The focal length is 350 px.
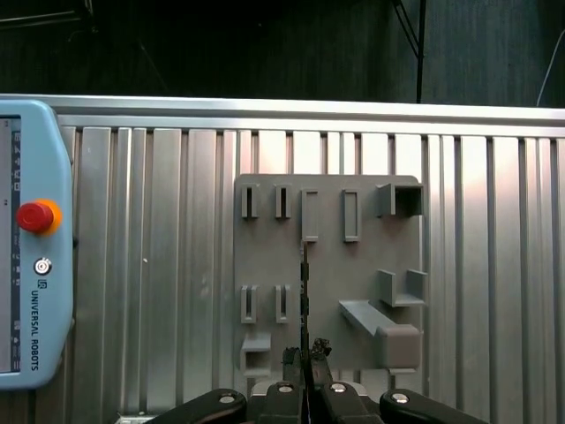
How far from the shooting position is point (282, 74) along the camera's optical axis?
124.4cm

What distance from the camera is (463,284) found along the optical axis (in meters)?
0.40

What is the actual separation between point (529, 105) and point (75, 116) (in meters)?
1.50

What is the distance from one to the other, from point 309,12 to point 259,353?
4.176ft

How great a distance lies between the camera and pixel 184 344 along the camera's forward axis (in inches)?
15.21

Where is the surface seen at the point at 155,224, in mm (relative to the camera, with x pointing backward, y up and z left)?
(-390, -9, 140)

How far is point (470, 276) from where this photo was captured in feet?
1.32

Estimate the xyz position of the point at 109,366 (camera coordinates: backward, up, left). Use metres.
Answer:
(-0.383, -0.165, 0.189)

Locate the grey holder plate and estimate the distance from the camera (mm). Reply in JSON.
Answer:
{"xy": [327, 275], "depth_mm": 390}

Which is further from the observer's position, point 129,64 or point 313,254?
point 129,64

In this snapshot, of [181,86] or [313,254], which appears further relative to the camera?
[181,86]

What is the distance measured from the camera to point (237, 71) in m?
1.24

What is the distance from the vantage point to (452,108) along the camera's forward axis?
411 millimetres

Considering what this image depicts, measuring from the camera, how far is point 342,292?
1.278 ft

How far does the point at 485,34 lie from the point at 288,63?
756 millimetres

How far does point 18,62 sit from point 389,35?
1.32 meters

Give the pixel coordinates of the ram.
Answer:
[305, 283]

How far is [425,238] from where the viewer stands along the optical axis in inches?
15.82

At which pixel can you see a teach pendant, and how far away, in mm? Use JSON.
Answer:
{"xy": [26, 248], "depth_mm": 350}

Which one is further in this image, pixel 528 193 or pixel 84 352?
pixel 528 193
